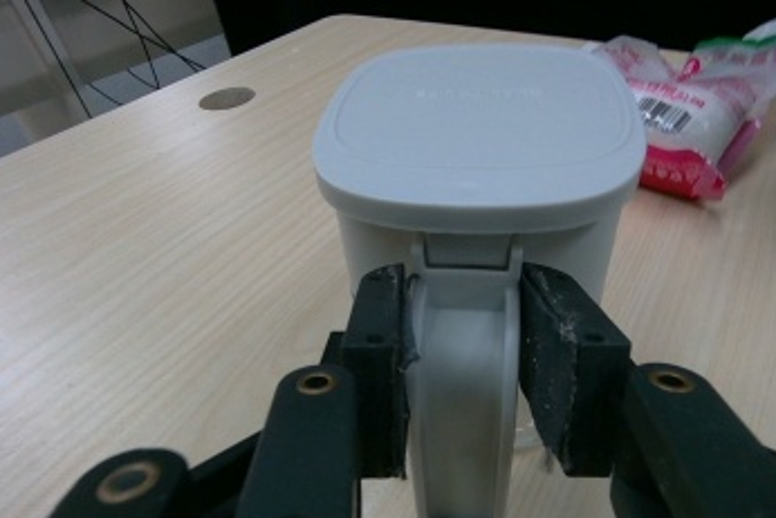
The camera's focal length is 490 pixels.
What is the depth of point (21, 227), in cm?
29.5
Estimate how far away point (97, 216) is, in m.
0.299
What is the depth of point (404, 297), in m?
0.091
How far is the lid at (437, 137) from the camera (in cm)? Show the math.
Real size ≈ 6.3 cm
Endpoints: (315, 137), (644, 137)
Apparent size = 644 − 315 = 329 px
Distance = focal length × real size / apparent size = 490 × 6.3 / 329 = 9.4 cm
